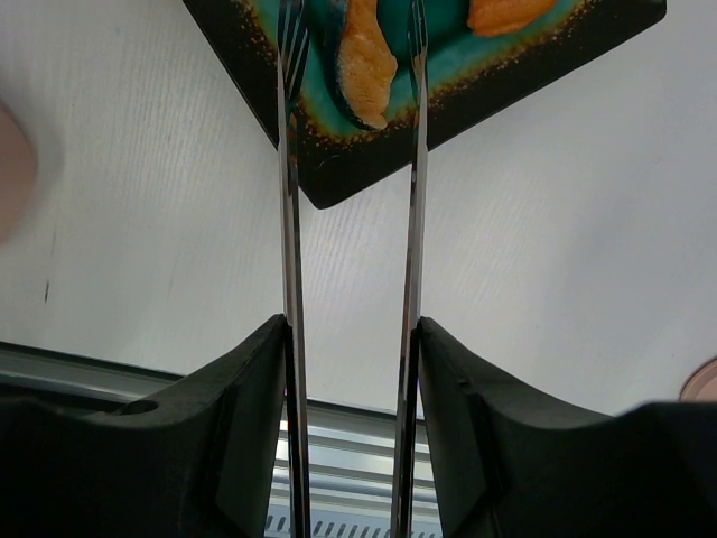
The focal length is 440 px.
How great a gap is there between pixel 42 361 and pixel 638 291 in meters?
0.421

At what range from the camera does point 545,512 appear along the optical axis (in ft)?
0.188

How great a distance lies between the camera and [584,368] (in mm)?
345

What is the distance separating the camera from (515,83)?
22.6cm

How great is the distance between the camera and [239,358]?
10.5 centimetres

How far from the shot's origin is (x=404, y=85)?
228mm

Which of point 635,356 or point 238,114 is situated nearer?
point 238,114

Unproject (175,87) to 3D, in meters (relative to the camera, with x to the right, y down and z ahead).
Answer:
(-0.097, -0.097, 0.226)

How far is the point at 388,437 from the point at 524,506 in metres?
0.303

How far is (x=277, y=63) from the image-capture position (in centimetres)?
21.3

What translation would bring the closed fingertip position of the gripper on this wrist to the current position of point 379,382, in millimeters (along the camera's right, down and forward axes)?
(16, 62, 175)

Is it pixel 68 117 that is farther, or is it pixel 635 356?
pixel 635 356

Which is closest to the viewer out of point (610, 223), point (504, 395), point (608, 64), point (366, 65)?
point (504, 395)

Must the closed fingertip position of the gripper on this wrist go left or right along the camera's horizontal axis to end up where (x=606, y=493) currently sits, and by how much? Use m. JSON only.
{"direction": "right", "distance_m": 0.027}

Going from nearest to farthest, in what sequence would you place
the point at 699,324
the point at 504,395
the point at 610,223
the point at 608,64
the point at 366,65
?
the point at 504,395 < the point at 366,65 < the point at 608,64 < the point at 610,223 < the point at 699,324

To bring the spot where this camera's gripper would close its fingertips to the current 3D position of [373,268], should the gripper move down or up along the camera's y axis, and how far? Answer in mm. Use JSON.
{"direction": "up", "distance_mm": 22}

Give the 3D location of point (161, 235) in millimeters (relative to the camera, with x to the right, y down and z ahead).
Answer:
(-118, -22, 258)

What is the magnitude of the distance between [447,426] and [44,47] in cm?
25.3

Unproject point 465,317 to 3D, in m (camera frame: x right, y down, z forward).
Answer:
(0.075, 0.032, 0.310)

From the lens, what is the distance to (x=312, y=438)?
0.337 meters

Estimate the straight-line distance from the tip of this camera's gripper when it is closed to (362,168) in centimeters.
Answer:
11.4

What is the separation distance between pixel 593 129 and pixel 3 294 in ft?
1.217

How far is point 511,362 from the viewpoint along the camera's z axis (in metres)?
0.333

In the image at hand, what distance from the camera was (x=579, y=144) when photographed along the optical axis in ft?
0.877

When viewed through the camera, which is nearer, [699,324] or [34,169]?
[34,169]

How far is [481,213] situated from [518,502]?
0.234 meters

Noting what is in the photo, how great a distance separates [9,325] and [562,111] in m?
0.362
